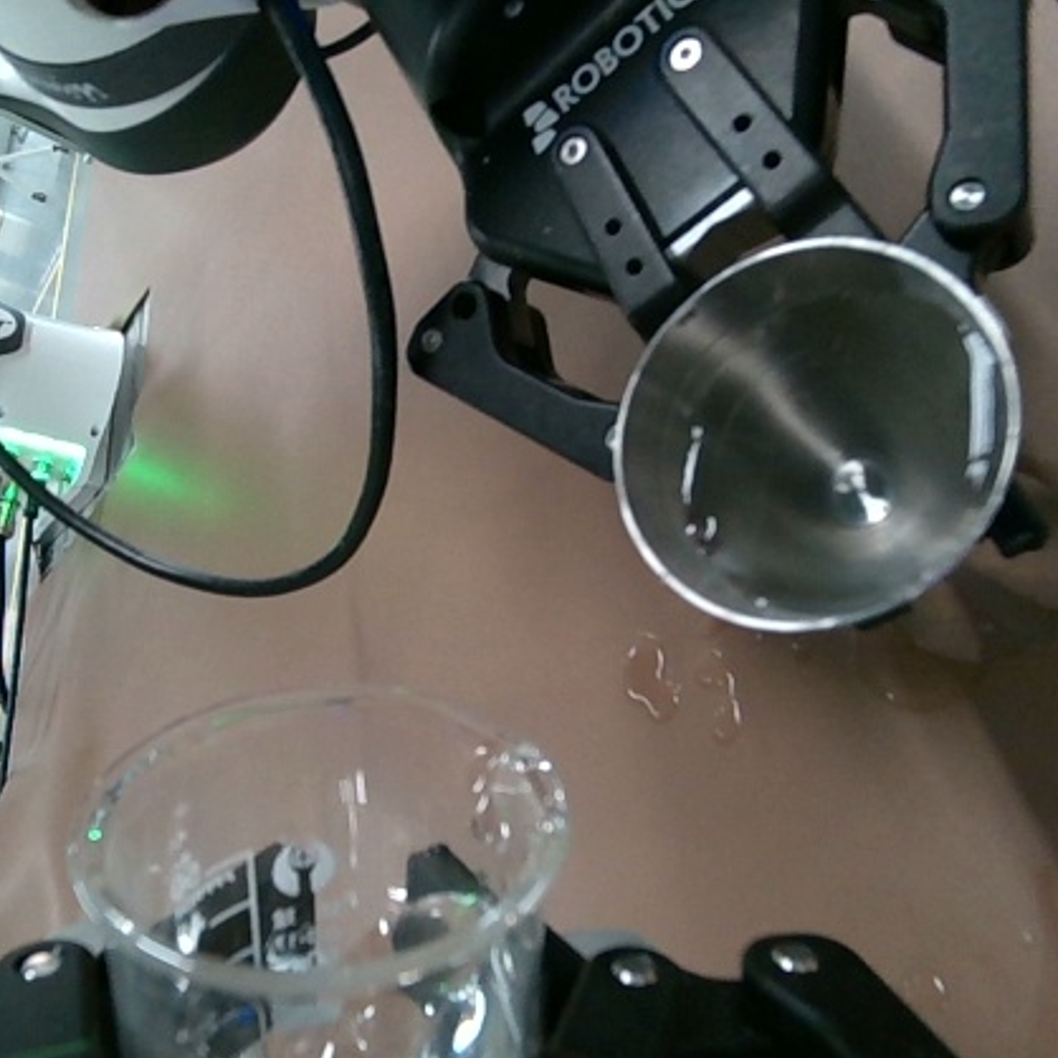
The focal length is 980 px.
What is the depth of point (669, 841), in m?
0.28
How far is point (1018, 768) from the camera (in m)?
0.21
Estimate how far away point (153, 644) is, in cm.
64.7
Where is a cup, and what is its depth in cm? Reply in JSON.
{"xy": [312, 871], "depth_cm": 13.6}
